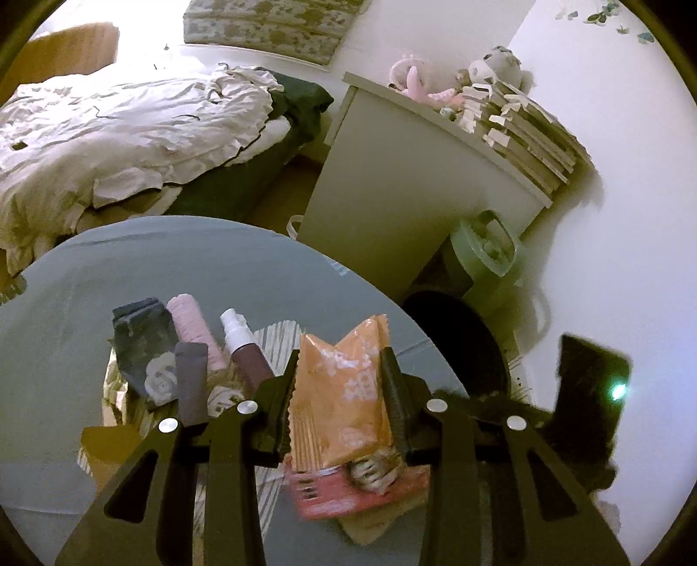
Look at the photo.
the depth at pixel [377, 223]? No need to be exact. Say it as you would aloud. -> twenty-seven inches
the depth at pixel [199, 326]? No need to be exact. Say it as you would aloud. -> seven inches
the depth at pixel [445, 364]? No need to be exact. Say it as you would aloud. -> eleven inches
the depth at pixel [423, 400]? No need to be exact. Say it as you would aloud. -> three inches
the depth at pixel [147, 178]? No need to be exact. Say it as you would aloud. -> fourteen inches
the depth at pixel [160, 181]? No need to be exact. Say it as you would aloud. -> sixteen inches
